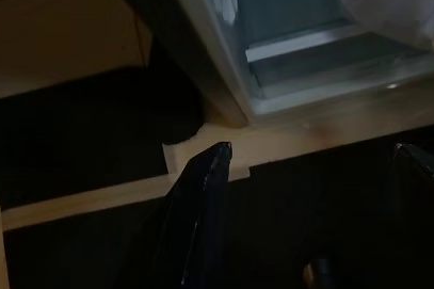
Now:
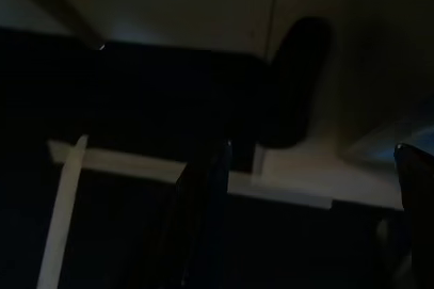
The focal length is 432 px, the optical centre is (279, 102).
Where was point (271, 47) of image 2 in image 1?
[145, 52]
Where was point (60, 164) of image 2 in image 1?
out of view
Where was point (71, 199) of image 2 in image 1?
[3, 266]
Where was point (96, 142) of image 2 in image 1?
[9, 202]
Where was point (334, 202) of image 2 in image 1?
[251, 169]
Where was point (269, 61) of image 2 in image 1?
[146, 64]
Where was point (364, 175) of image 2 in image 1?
[269, 134]
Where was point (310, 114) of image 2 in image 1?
[202, 99]
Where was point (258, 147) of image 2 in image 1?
[165, 147]
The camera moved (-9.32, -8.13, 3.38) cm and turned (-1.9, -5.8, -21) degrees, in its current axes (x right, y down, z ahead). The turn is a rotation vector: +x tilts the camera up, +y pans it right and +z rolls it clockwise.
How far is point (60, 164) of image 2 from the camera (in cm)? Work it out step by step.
Same point in image 1: out of view, so can't triangulate
Depth ≈ 70.0 cm
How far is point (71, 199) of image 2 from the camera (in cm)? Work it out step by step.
Same point in image 1: (3, 266)
Lens distortion: small
Without the rotation = (3, 266) rotated by (1.9, 5.8, 21) degrees = (28, 147)
Shift in y = 147 − 199 = -52 px
Pixels from centre = 147 − 102 = 45 px
Depth = (focal length × move down − pixels from centre × move ahead) ÷ shift = (432 × (-8.13) − 45 × 3.38) ÷ (-52) = (-3512.16 − 152.1) ÷ (-52) = -3664.26 ÷ (-52) = 70.5 cm
